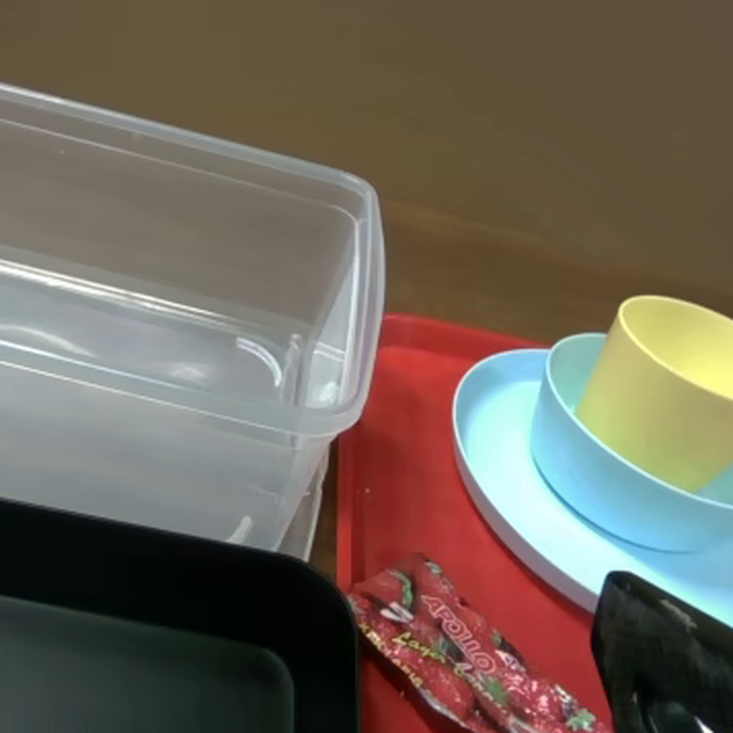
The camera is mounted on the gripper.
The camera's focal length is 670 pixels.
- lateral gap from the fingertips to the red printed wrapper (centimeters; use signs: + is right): 6.7
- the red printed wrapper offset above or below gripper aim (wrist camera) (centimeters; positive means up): -12.7
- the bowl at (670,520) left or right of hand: right
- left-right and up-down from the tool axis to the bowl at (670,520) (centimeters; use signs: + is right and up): (16.9, -11.0)
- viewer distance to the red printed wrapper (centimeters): 23.8
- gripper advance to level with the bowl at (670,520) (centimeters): 15.6
